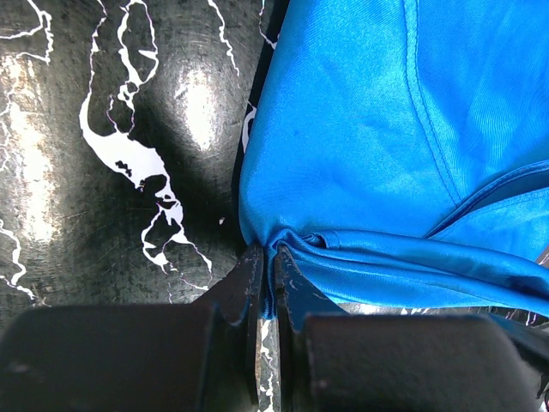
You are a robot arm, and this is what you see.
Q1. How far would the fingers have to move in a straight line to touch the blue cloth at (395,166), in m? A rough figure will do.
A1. 0.07

